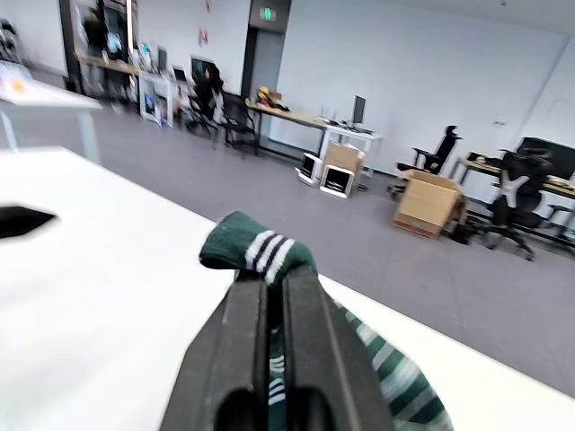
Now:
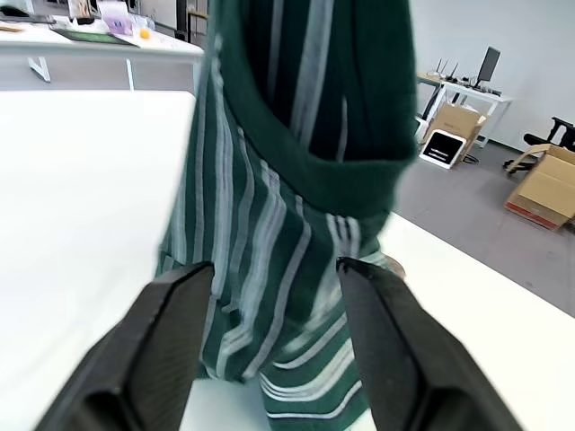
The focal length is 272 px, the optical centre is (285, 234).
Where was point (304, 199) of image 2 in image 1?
moved
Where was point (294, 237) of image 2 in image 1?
moved
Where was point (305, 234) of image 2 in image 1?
moved
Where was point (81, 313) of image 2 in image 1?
out of view
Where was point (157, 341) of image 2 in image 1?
on the gripper
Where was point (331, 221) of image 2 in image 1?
moved
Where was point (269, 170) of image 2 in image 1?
moved
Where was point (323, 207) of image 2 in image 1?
moved
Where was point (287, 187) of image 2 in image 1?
moved
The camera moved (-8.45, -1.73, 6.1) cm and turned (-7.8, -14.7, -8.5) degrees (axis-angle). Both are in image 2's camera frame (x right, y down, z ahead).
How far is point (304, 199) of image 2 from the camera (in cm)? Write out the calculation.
Same point in image 1: it moved, so can't triangulate
Estimated depth ~ 10.1 cm
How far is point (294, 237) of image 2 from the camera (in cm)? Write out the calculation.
Same point in image 1: it moved, so can't triangulate
Estimated depth ~ 11.2 cm
